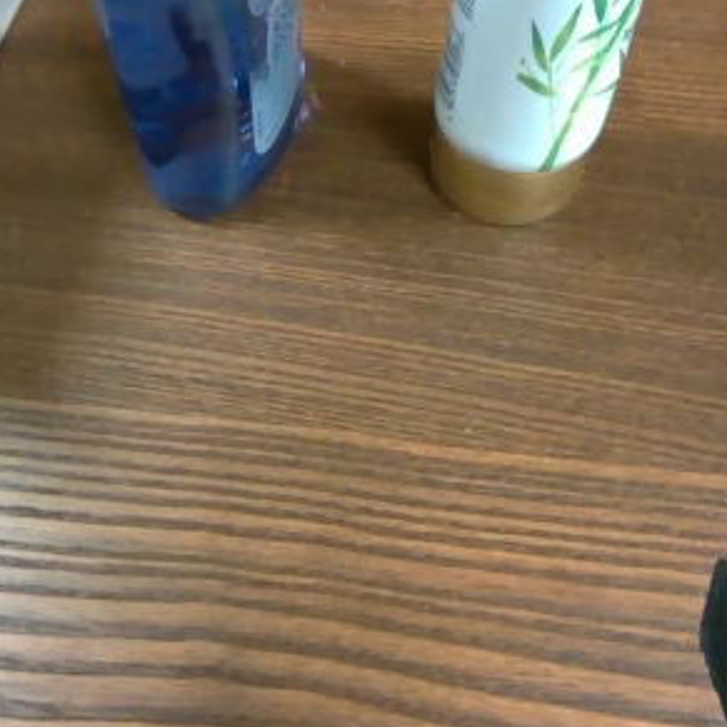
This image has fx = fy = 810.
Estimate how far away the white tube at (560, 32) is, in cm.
20.1
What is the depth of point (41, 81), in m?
0.289
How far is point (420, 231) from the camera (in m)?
0.250
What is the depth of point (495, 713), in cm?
17.9
